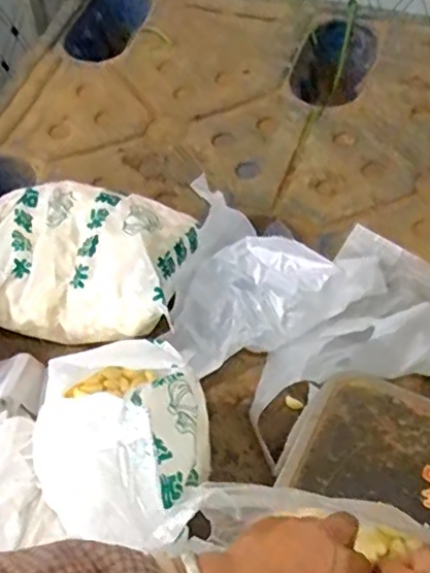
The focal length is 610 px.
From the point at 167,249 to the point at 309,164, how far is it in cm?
29.4

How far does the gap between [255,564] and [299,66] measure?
863 mm

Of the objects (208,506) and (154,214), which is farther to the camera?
(154,214)

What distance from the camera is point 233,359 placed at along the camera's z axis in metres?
0.708

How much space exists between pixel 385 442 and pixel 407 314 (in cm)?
15.3

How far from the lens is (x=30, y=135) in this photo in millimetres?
941

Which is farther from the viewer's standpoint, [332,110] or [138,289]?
[332,110]

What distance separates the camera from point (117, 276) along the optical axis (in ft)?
2.193

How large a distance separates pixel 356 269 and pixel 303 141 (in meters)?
0.248

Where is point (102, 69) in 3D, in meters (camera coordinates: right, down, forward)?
(-0.184, -0.348, 1.034)

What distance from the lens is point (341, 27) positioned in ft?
3.565

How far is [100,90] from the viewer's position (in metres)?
1.006

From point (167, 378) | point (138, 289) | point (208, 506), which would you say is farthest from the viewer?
point (138, 289)

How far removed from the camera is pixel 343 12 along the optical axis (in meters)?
1.083

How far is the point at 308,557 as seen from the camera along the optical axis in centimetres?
36.9

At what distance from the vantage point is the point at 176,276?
0.724 metres

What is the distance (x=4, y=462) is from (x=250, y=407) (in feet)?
0.878

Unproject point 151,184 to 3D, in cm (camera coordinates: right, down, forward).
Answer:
(-9.1, -14.1, 88.7)

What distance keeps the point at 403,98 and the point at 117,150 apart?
1.395 feet

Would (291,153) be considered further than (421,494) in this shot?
Yes

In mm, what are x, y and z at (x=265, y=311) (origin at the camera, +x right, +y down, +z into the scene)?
(57, 30, 699)

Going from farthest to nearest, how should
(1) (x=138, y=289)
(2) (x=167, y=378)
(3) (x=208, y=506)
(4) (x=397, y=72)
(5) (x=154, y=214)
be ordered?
(4) (x=397, y=72), (5) (x=154, y=214), (1) (x=138, y=289), (2) (x=167, y=378), (3) (x=208, y=506)

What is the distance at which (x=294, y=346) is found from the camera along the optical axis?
70.1cm
